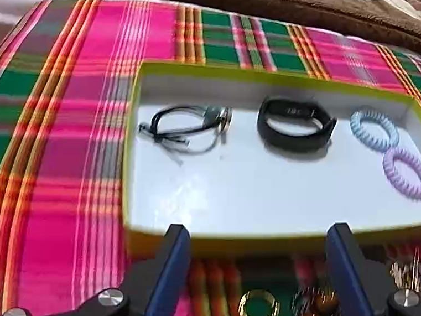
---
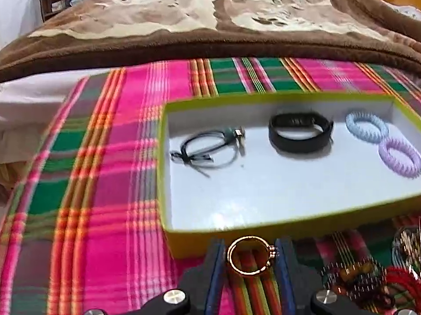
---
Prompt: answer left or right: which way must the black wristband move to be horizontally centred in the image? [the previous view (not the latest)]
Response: left

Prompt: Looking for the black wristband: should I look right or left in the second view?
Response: right

